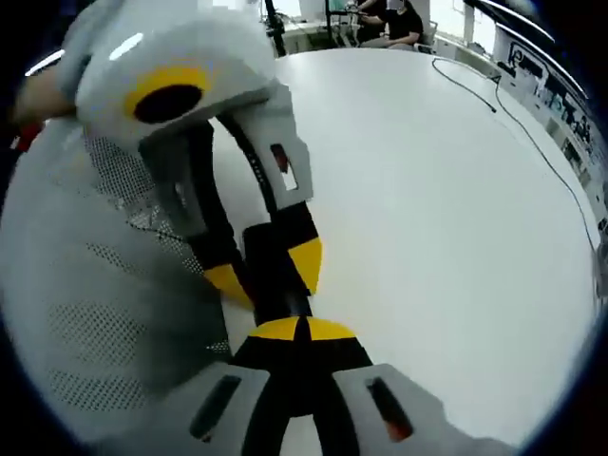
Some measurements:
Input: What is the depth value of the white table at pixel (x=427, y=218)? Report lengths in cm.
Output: Approximately 16.1 centimeters.
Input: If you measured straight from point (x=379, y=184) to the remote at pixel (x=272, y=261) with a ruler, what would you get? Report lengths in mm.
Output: Around 128 millimeters, point to point.
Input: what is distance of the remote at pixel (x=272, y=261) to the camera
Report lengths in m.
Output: It's 0.137 meters away.
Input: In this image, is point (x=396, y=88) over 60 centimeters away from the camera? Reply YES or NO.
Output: NO
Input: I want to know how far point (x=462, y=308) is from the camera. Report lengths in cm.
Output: Estimated at 11.8 centimeters.
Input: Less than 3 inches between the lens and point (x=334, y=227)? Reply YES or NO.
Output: NO
